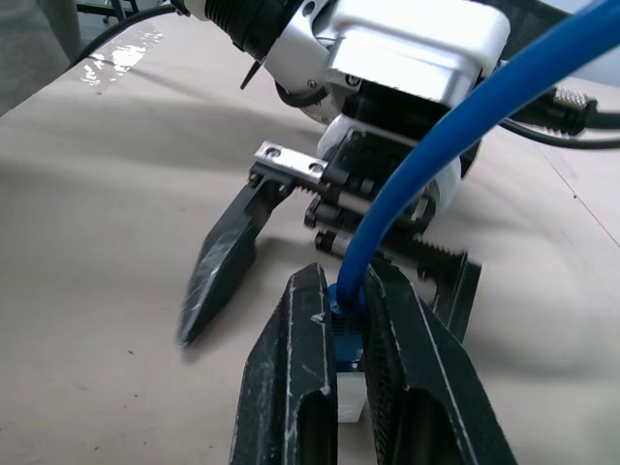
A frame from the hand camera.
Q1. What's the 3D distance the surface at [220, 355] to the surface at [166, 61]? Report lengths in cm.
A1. around 27.0cm

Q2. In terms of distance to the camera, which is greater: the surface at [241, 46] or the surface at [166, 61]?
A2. the surface at [166, 61]

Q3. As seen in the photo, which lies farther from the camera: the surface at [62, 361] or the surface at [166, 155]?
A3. the surface at [166, 155]

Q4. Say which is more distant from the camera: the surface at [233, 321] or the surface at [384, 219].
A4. the surface at [233, 321]

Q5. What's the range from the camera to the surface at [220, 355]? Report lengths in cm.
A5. around 13.5cm

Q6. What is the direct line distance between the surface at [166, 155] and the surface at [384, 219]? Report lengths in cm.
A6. around 18.6cm

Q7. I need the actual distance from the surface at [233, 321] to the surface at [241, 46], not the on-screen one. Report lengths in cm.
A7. around 14.4cm

